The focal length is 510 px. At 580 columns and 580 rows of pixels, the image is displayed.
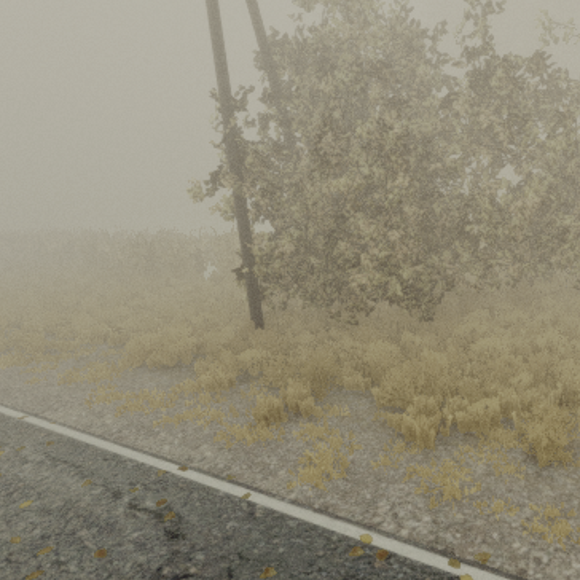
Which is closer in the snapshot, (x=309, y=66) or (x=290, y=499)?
(x=290, y=499)

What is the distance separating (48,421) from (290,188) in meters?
7.17

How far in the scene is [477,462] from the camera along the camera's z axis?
230 inches

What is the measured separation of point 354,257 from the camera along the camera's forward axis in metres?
10.6

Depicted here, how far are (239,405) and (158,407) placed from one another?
4.96ft

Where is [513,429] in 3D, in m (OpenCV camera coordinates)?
(3.07, 1.90, 6.46)

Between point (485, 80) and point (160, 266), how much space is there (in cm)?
1580

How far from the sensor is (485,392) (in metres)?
7.52

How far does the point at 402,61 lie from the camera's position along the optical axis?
37.8 feet

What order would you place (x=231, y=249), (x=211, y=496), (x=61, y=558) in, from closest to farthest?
1. (x=61, y=558)
2. (x=211, y=496)
3. (x=231, y=249)

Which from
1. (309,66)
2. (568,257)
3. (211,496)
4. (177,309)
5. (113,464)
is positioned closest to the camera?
(211,496)

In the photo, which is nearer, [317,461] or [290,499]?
[290,499]

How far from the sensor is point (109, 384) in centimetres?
1056

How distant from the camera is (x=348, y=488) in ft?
19.1

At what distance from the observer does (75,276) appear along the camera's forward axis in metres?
23.1

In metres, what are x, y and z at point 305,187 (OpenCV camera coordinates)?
(0.39, -2.07, 11.14)

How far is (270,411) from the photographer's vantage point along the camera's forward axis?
25.7 feet

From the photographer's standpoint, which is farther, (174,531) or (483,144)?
(483,144)

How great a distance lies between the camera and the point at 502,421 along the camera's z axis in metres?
6.72

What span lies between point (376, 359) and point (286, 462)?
2.80 meters

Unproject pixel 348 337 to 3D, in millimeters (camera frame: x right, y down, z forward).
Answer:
(1262, 1029, 10650)

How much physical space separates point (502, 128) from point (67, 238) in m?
26.6
